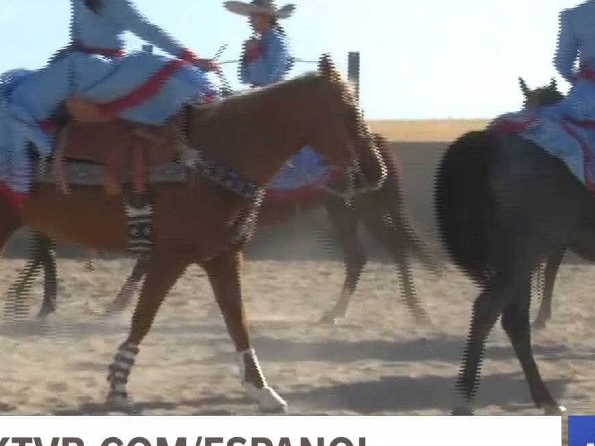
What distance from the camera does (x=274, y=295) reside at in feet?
48.1

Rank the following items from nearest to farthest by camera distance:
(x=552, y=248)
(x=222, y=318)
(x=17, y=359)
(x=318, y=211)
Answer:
(x=552, y=248) < (x=17, y=359) < (x=222, y=318) < (x=318, y=211)

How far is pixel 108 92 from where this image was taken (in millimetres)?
8973

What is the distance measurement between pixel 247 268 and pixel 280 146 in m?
8.05

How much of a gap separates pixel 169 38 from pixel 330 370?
2612 millimetres

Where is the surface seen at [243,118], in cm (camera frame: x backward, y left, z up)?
(-880, 26, 52)

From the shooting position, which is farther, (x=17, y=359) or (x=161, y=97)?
(x=17, y=359)

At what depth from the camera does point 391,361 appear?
436 inches

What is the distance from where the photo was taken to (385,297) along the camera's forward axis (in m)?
14.6

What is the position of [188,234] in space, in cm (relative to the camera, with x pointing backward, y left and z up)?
(-874, 53, -6)

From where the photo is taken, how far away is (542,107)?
9020mm

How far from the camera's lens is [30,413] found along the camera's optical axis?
8.74 meters

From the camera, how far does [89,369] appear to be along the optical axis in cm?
1043

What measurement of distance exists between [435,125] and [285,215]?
44.1 meters

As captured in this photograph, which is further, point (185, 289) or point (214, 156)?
point (185, 289)

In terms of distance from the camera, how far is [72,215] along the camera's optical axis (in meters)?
9.10

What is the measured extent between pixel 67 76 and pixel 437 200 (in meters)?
1.96

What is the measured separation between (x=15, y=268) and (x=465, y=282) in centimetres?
412

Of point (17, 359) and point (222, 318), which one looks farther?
point (222, 318)

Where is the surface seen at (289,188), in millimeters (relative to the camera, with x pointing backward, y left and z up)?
(-11940, 54, 233)

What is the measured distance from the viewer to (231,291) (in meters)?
8.91

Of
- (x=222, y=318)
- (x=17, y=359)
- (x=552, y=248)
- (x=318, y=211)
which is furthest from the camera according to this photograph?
(x=318, y=211)

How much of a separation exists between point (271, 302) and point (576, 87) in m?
5.73
